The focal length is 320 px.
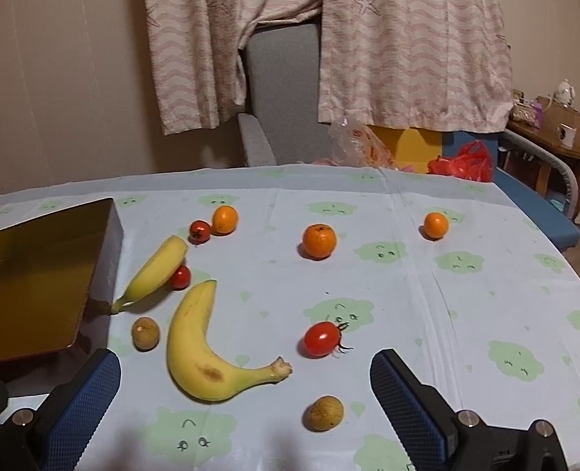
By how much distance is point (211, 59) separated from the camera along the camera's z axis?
3.280 feet

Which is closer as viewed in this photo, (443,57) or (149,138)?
(443,57)

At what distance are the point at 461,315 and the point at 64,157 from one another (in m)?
1.670

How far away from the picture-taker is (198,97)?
108.9cm

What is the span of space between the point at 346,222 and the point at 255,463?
333mm

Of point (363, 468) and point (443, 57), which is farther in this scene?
point (443, 57)

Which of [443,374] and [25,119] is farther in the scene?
[25,119]

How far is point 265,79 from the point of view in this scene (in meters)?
1.021

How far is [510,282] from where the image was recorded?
0.325m

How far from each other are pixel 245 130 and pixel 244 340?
0.765 metres

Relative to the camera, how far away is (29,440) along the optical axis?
43mm

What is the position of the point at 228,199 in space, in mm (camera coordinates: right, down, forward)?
(-98, -58, 499)

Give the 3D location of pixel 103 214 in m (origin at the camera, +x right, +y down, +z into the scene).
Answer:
(-0.268, -0.036, 0.397)

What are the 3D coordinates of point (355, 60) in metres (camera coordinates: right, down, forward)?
(0.253, -0.626, 0.986)

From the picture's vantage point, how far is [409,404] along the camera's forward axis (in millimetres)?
78

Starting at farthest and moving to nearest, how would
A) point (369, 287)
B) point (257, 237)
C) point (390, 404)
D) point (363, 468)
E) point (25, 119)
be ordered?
1. point (25, 119)
2. point (257, 237)
3. point (369, 287)
4. point (363, 468)
5. point (390, 404)

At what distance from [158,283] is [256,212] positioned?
0.221 metres

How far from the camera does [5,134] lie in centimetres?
106.9

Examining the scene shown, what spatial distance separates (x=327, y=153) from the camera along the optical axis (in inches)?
44.60

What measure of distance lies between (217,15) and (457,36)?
3.120 ft

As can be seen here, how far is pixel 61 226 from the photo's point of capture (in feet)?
1.245

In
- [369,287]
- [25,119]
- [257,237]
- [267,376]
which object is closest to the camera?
[267,376]

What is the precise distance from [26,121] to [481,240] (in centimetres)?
181.2
